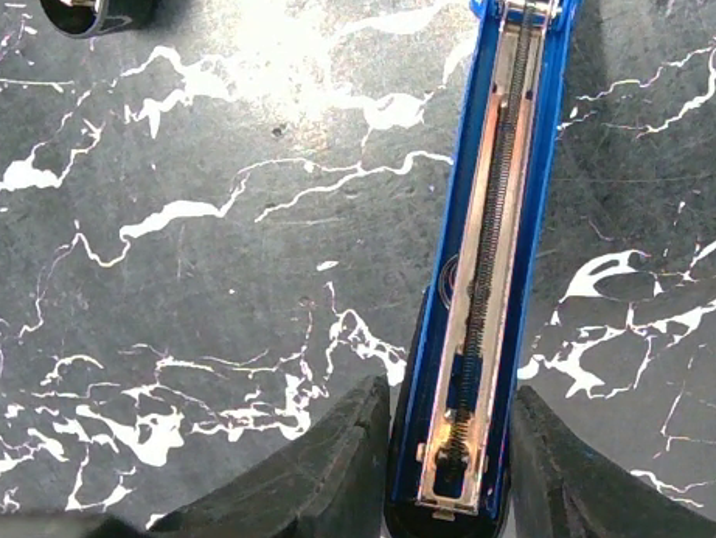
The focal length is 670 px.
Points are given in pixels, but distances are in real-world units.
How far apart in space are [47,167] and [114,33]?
66 mm

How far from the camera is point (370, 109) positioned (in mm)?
234

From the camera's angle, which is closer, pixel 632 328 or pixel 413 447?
pixel 413 447

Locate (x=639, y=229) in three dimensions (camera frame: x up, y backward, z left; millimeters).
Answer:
(13, -211, -92)

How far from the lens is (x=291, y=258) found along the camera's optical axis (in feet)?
0.869

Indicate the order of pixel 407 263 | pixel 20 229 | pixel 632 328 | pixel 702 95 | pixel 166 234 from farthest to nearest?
pixel 20 229 → pixel 166 234 → pixel 407 263 → pixel 632 328 → pixel 702 95

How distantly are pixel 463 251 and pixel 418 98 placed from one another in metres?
0.097

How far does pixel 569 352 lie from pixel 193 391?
166 mm

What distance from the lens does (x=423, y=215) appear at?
9.39 inches

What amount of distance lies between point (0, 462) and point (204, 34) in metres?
0.255

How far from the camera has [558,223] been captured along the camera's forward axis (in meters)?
0.221

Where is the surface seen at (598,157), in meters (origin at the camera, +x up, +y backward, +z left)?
(0.036, -0.210, -0.078)

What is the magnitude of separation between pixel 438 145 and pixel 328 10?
0.056 m

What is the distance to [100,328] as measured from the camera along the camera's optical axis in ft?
1.029

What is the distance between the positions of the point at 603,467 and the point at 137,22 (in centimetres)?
22.7

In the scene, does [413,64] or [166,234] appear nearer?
[413,64]

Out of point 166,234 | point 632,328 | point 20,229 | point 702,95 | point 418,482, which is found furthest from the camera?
point 20,229

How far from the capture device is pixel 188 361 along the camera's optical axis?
0.987 ft

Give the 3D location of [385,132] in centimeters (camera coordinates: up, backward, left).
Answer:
(4.6, -23.5, -1.1)

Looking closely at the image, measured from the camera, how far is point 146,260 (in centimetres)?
29.1

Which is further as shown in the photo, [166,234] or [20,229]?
[20,229]

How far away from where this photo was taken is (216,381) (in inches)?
11.75

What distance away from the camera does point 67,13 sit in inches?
9.33
